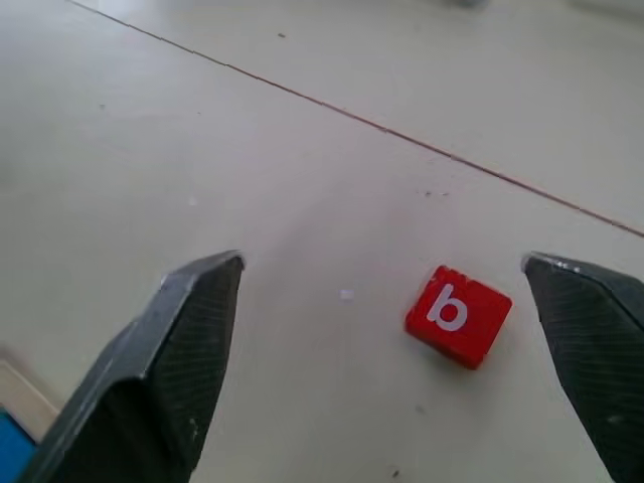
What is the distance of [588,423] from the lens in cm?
7.5

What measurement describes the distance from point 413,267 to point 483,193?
2.16 inches

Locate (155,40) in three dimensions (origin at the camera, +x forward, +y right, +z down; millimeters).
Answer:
(266, -110, -135)

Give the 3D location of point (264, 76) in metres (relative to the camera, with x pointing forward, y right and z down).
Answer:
(0.237, -0.032, -0.098)

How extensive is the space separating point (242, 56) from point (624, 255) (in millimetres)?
230

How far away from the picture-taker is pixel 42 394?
0.441 feet

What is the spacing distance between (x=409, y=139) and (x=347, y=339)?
114mm

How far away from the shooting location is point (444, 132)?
0.673 feet

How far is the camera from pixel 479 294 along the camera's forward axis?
14.4 centimetres

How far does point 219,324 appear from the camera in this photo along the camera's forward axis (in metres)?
0.083

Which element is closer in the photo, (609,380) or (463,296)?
(609,380)

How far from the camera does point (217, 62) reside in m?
0.248

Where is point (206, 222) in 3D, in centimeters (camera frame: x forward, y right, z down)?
(17.5, -4.9, -0.8)

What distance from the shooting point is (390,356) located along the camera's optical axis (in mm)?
139

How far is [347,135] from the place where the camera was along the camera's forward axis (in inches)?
8.17

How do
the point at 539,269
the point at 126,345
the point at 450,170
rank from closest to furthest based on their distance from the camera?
the point at 126,345 < the point at 539,269 < the point at 450,170

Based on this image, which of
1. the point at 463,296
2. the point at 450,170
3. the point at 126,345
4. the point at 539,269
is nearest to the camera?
the point at 126,345

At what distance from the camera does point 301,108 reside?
220 millimetres

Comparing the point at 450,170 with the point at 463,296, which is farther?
the point at 450,170

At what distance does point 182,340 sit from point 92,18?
12.58 inches

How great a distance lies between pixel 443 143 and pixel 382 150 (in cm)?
3.1

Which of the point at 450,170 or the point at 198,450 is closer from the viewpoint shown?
the point at 198,450
